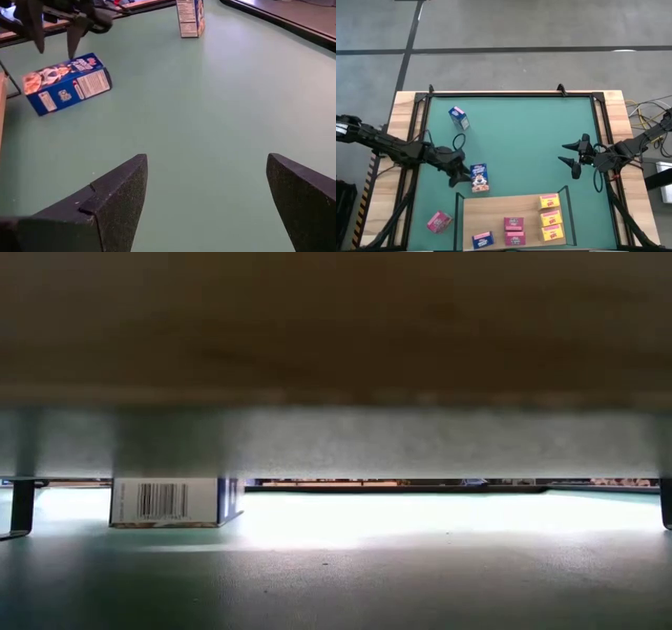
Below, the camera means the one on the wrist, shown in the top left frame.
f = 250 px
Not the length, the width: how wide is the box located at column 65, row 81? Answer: 7.4 cm
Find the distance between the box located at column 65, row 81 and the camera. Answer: 37.1 cm
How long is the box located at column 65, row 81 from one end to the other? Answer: 12.2 cm
